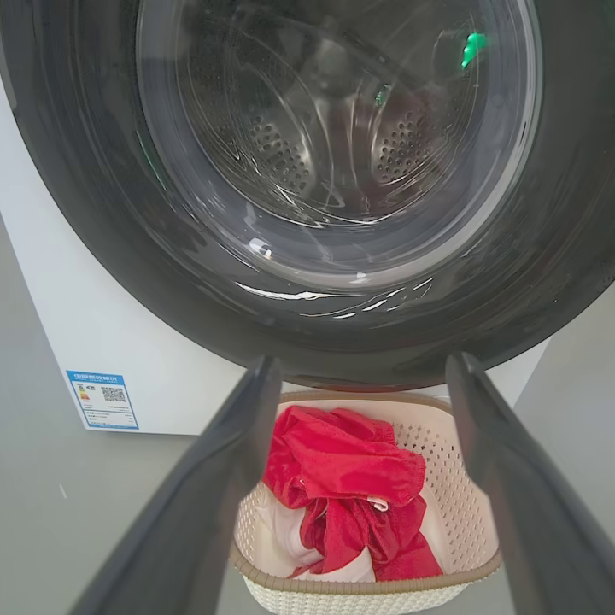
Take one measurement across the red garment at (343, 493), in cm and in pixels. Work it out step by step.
Actual span ≈ 15.5 cm
Opposite edges: (283, 503), (423, 481)
Span in the image = √((423 - 283)² + (503 - 481)²) = 142 px
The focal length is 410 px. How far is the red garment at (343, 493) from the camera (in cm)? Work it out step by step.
Depth = focal length × actual span / span in the image = 410 × 15.5 / 142 = 44.8 cm
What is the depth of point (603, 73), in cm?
27.1
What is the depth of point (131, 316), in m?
0.446
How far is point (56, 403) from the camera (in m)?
0.602
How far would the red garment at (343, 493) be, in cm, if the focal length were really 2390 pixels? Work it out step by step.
Depth = focal length × actual span / span in the image = 2390 × 15.5 / 142 = 260.9 cm
